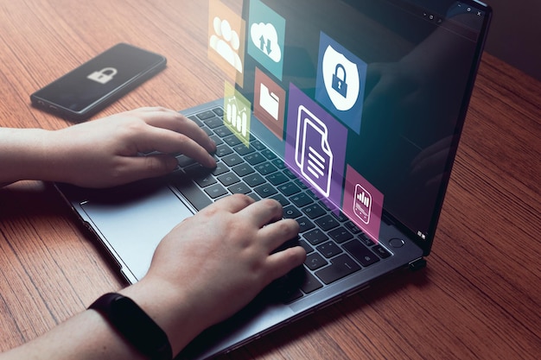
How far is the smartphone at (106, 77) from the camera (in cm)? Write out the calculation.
Opposite edges: (48, 112), (152, 52)
Physical size across the line of sight ≈ 19.2 cm
Size in pixels = √((152 − 48)² + (112 − 52)²) = 120 px
Focal length ≈ 600 px
Depth = focal length × physical size / size in pixels = 600 × 19.2 / 120 = 96.0 cm
